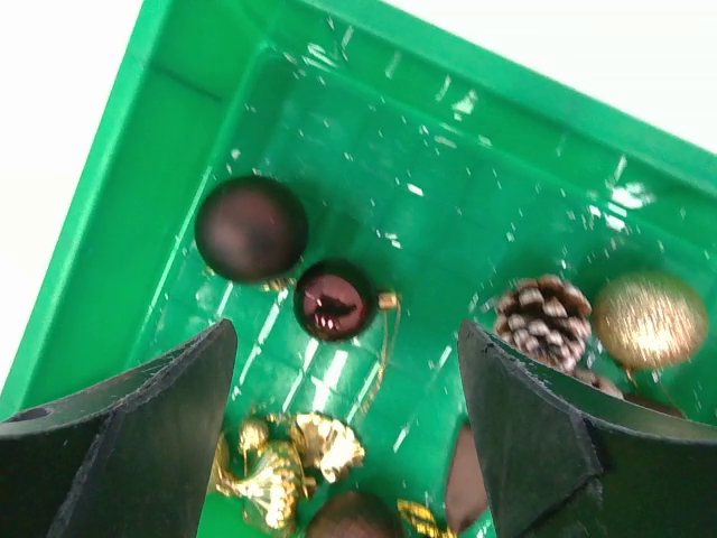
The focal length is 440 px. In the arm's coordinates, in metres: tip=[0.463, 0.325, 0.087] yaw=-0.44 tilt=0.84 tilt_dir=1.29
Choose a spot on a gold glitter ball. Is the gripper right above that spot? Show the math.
Gold glitter ball: at (650, 319)
Going straight down, the gripper lands at: (361, 319)
Error right in the image ≈ 0.107 m
Error up in the image ≈ 0.003 m
Image right, in the arm's axes = (cos(yaw), sin(yaw)) = (cos(-0.44), sin(-0.44)) = (0.905, -0.426)
Image up, in the arm's axes = (-sin(yaw), cos(yaw)) = (0.426, 0.905)
Move = error right × image right + error up × image up = 0.107 × (0.905, -0.426) + 0.003 × (0.426, 0.905) = (0.098, -0.043) m
Target = tip + move = (0.463, 0.325) + (0.098, -0.043) = (0.561, 0.282) m
Distance to move = √(0.098² + (-0.043)²) = 0.107 m
Lined up (within 0.02 m)? 0.107 ≥ 0.02, so no
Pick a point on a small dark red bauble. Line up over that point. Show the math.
Small dark red bauble: at (334, 300)
Going straight down, the gripper lands at: (361, 319)
Error right in the image ≈ -0.011 m
Error up in the image ≈ 0.007 m
Image right, in the arm's axes = (cos(yaw), sin(yaw)) = (cos(-0.44), sin(-0.44)) = (0.905, -0.426)
Image up, in the arm's axes = (-sin(yaw), cos(yaw)) = (0.426, 0.905)
Move = error right × image right + error up × image up = -0.011 × (0.905, -0.426) + 0.007 × (0.426, 0.905) = (-0.007, 0.011) m
Target = tip + move = (0.463, 0.325) + (-0.007, 0.011) = (0.456, 0.336) m
Distance to move = √((-0.007)² + 0.011²) = 0.013 m
Lined up before moving (within 0.02 m)? 0.013 < 0.02, so yes
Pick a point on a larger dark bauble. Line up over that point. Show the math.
Larger dark bauble: at (250, 228)
Going straight down, the gripper lands at: (361, 319)
Error right in the image ≈ -0.041 m
Error up in the image ≈ 0.036 m
Image right, in the arm's axes = (cos(yaw), sin(yaw)) = (cos(-0.44), sin(-0.44)) = (0.905, -0.426)
Image up, in the arm's axes = (-sin(yaw), cos(yaw)) = (0.426, 0.905)
Move = error right × image right + error up × image up = -0.041 × (0.905, -0.426) + 0.036 × (0.426, 0.905) = (-0.022, 0.050) m
Target = tip + move = (0.463, 0.325) + (-0.022, 0.050) = (0.441, 0.375) m
Distance to move = √((-0.022)² + 0.050²) = 0.055 m
Lined up before moving (within 0.02 m)? 0.055 ≥ 0.02, so no
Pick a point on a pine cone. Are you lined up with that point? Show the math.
Pine cone: at (543, 316)
Going straight down, the gripper lands at: (361, 319)
Error right in the image ≈ 0.070 m
Error up in the image ≈ 0.003 m
Image right, in the arm's axes = (cos(yaw), sin(yaw)) = (cos(-0.44), sin(-0.44)) = (0.905, -0.426)
Image up, in the arm's axes = (-sin(yaw), cos(yaw)) = (0.426, 0.905)
Move = error right × image right + error up × image up = 0.070 × (0.905, -0.426) + 0.003 × (0.426, 0.905) = (0.065, -0.027) m
Target = tip + move = (0.463, 0.325) + (0.065, -0.027) = (0.528, 0.298) m
Distance to move = √(0.065² + (-0.027)²) = 0.070 m
Lined up (within 0.02 m)? 0.070 ≥ 0.02, so no
